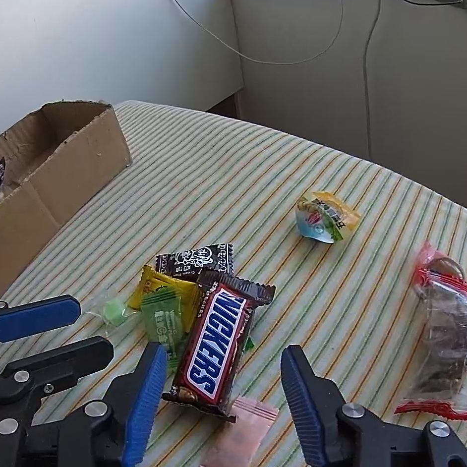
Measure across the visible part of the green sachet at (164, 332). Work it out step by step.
True span ~ 4.6 cm
Endpoints: (158, 289), (170, 372)
Span in pixels = sqrt((170 - 158)**2 + (372 - 289)**2) = 84 px
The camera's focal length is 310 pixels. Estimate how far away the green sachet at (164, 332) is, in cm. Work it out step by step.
Depth = focal length * true span / span in pixels = 310 * 4.6 / 84 = 17.0 cm
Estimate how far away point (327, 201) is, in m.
0.181
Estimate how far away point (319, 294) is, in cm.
16.6
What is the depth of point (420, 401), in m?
0.115
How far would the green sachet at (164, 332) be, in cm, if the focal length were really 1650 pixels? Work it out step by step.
Depth = focal length * true span / span in pixels = 1650 * 4.6 / 84 = 90.4 cm
